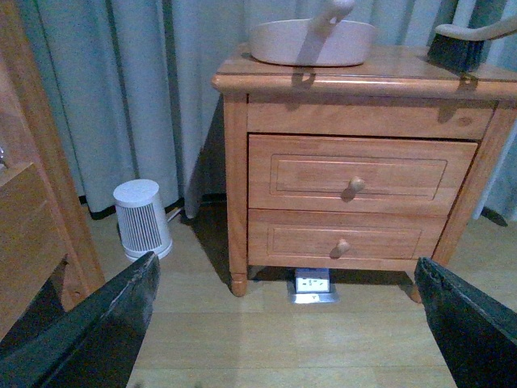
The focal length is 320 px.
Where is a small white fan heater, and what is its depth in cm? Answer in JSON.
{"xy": [141, 217], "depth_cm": 78.8}
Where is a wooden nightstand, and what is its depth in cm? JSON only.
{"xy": [356, 174], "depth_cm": 55.6}
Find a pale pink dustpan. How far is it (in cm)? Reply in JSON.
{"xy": [313, 40], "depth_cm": 49.1}
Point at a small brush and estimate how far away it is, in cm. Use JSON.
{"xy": [469, 42], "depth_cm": 51.1}
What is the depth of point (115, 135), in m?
0.860
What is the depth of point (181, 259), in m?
0.850
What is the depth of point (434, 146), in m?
0.527
